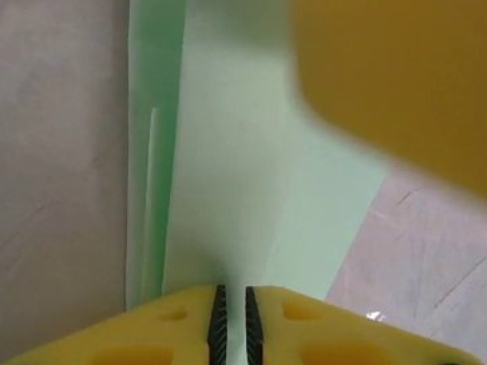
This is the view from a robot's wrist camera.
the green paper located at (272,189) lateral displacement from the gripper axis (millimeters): right: 8
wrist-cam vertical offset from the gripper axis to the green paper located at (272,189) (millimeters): up: 12
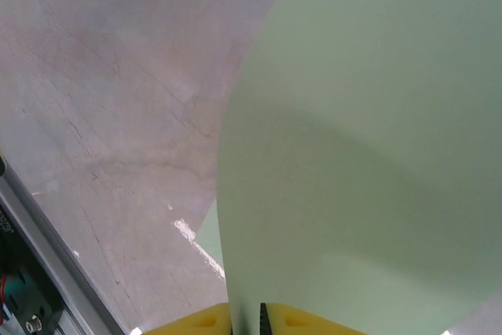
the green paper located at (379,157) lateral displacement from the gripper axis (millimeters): right: 42
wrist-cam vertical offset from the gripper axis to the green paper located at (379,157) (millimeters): up: 30
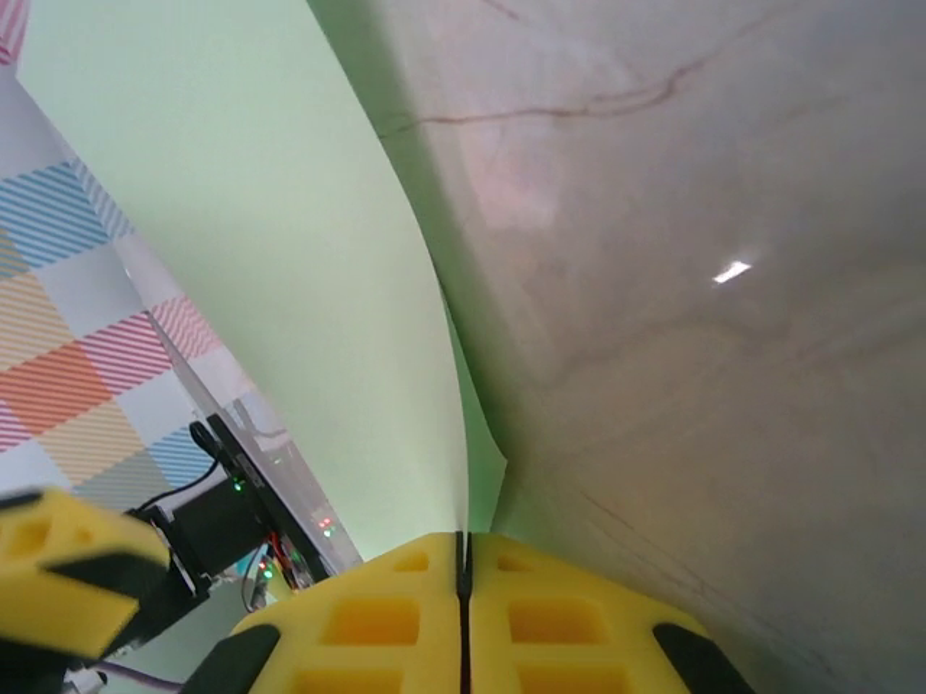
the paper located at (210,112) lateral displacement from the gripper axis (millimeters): left: 44
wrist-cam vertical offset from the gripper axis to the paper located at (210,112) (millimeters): up: 66
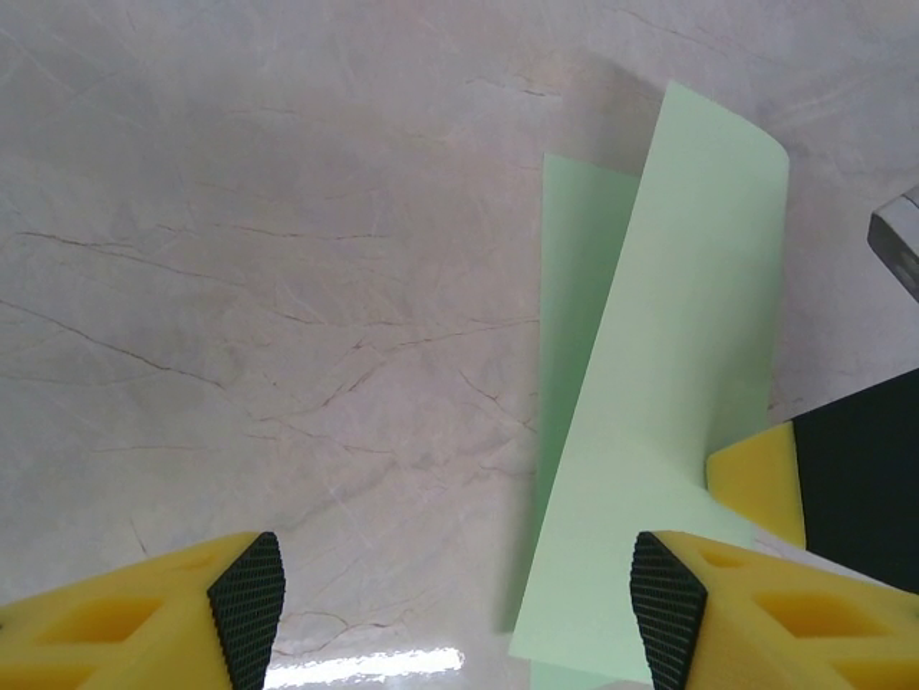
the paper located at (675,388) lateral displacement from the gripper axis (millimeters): right: 79
